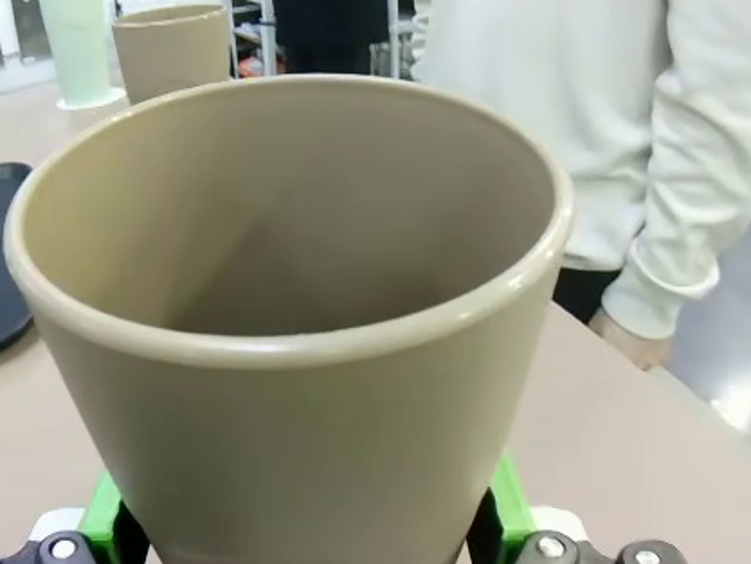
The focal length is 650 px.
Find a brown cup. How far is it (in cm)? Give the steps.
Location: (175, 47)
Opposite edges: (119, 61), (228, 36)
Size in pixels = sqrt((228 - 119)^2 + (61 - 36)^2) = 112 px
Actual size: about 8.0 cm
Distance from the camera = focal length * actual size / size in pixels = 650 * 8.0 / 112 = 46.4 cm
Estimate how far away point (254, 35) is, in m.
3.35
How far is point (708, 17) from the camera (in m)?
0.41
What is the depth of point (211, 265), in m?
0.13
